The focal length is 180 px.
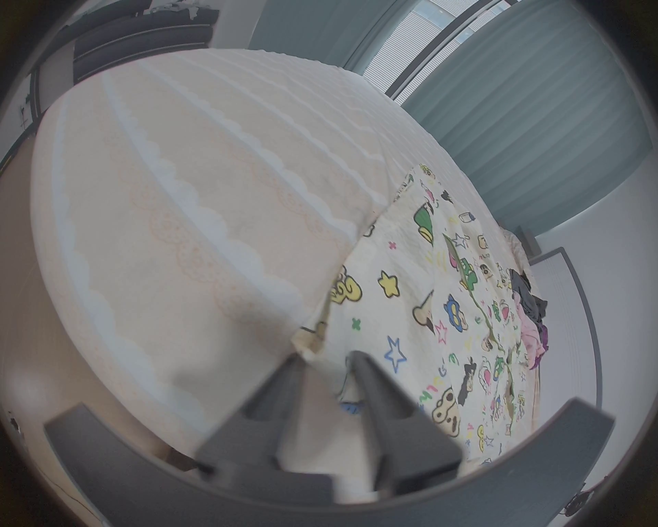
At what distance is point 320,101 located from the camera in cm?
24.7

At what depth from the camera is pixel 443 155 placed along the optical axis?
73.0 cm

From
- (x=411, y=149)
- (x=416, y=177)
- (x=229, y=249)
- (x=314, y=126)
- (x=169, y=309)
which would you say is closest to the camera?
(x=169, y=309)

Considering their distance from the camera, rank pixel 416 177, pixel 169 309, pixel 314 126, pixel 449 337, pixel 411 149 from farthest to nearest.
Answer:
1. pixel 411 149
2. pixel 416 177
3. pixel 314 126
4. pixel 449 337
5. pixel 169 309

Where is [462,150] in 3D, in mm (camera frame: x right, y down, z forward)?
(1041, -877, 1023)

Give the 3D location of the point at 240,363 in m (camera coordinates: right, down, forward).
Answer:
(-0.042, 0.048, 0.073)

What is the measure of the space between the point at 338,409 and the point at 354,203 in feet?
0.53

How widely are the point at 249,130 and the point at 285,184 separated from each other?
0.247 ft

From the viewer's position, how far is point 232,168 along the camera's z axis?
0.365 feet

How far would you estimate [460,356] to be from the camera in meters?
0.15

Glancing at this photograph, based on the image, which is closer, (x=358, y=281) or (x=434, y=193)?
(x=358, y=281)

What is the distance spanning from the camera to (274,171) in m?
0.13

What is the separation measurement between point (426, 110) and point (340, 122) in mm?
1393

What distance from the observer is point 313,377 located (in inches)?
3.38

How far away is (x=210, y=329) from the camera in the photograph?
0.07 m

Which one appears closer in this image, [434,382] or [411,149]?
[434,382]

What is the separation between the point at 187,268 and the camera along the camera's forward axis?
0.08 metres

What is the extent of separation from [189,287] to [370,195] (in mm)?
179

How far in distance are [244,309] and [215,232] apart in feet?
0.15

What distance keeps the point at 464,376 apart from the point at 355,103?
1.814 feet

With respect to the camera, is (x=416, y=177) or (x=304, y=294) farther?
(x=416, y=177)

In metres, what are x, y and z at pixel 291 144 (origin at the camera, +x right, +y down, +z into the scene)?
(-0.036, -0.118, 0.154)

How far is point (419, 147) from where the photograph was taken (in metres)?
0.46
